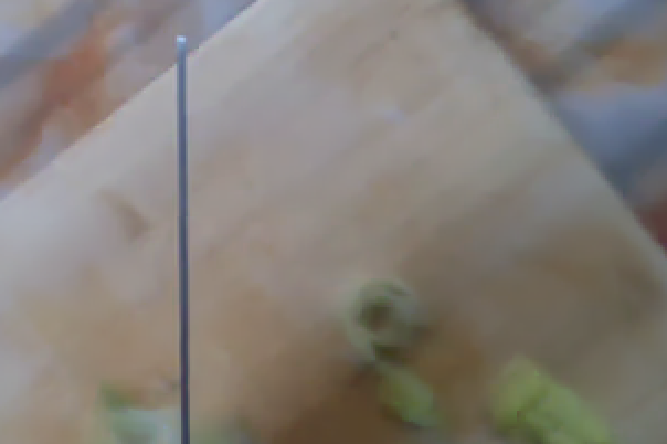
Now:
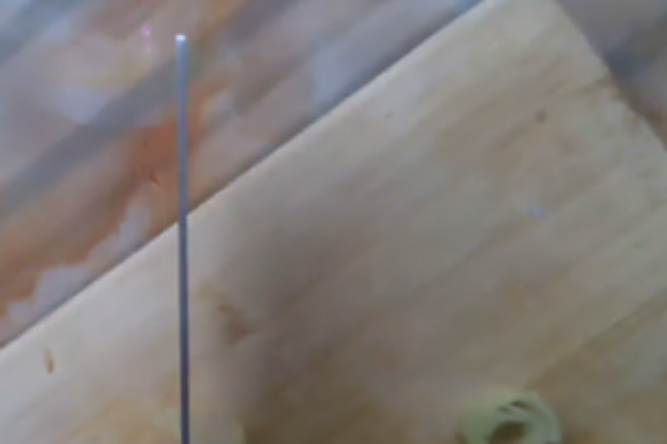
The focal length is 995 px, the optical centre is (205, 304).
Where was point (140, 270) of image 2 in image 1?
[52, 180]
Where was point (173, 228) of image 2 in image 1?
[78, 144]
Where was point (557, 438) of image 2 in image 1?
[422, 318]
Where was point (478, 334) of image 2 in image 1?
[348, 227]
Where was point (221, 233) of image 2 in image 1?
[122, 145]
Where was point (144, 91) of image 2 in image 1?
[56, 27]
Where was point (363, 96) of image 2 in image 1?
[241, 20]
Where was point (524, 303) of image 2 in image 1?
[388, 198]
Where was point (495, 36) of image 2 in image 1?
out of view
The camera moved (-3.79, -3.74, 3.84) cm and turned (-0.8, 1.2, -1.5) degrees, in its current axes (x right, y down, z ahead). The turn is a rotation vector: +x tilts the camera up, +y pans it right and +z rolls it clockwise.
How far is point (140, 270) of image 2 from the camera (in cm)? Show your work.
Match in image 1: (52, 180)
Lens distortion: small
Corrected for the turn = (52, 180) rotated by (0.8, -1.2, 1.5) degrees = (34, 161)
Parallax in y = 161 − 270 = -109 px
Pixels from centre = 161 − 304 = -143 px
Depth = (focal length × move down − pixels from centre × move ahead) ÷ parallax = (995 × (-3.74) − (-143) × 3.84) ÷ (-109) = (-3721.3 − (-549.12)) ÷ (-109) = -3172.18 ÷ (-109) = 29.1 cm
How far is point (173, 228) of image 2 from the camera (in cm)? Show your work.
Match in image 1: (78, 144)
Lens distortion: small
Corrected for the turn = (78, 144) rotated by (0.8, -1.2, 1.5) degrees = (61, 126)
Parallax in x = 61 − 173 = -112 px
Pixels from centre = 61 − 205 = -144 px
Depth = (focal length × move right − pixels from centre × move ahead) ÷ parallax = (995 × (-3.79) − (-144) × 3.84) ÷ (-112) = (-3771.05 − (-552.96)) ÷ (-112) = -3218.09 ÷ (-112) = 28.7 cm
